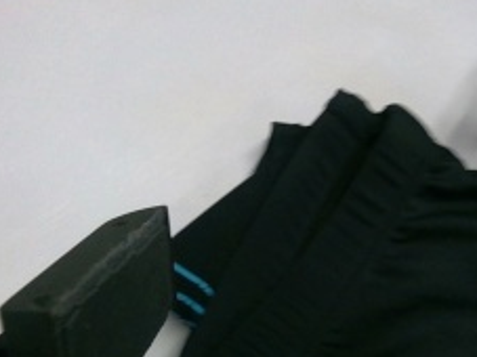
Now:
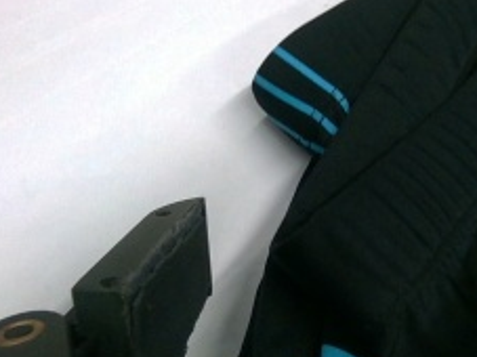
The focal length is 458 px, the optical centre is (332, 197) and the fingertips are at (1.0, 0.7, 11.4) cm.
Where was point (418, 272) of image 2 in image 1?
out of view
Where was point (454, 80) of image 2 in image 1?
[290, 260]
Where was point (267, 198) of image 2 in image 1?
out of view
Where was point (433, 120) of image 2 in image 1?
[272, 296]
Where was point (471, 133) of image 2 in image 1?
[299, 301]
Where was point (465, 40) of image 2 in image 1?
[298, 227]
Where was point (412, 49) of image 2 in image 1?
[258, 241]
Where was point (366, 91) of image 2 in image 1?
[224, 278]
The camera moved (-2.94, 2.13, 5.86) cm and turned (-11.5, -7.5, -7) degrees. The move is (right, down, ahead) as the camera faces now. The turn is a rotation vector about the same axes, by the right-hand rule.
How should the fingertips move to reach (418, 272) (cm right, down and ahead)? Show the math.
In image 1: out of view, so can't triangulate
Estimated depth ~ 10.2 cm
Right of the camera = (x - centre x) * depth / focal length = (418 - 332) * 10.2 / 458 = 1.9 cm
Down from the camera = (y - centre y) * depth / focal length = (272 - 197) * 10.2 / 458 = 1.7 cm
From the fingertips = (right, down, depth) - fingertips = (1.9, 1.7, 10.2) - (1.0, 0.7, 11.4) = (0.9, 1.0, -1.2) cm
Between the fingers? yes
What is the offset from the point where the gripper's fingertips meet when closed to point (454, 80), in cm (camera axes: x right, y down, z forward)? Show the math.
In image 1: (290, 260)
Lens distortion: small
Corrected for the turn = (290, 260) rotated by (11.5, 7.5, 7) degrees = (349, 166)
Shift in x = 349 - 454 = -105 px
Pixels from centre = 349 - 332 = 17 px
Depth = (focal length * move right - pixels from centre * move ahead) / shift = (458 * (-2.94) - 17 * 5.86) / (-105) = (-1346.52 - 99.62) / (-105) = -1446.14 / (-105) = 13.8 cm
Right of the camera = (x - centre x) * depth / focal length = (454 - 332) * 13.8 / 458 = 3.7 cm
Down from the camera = (y - centre y) * depth / focal length = (80 - 197) * 13.8 / 458 = -3.5 cm
From the fingertips = (right, down, depth) - fingertips = (3.7, -3.5, 13.8) - (1.0, 0.7, 11.4) = (2.7, -4.2, 2.4) cm
Between the fingers? no
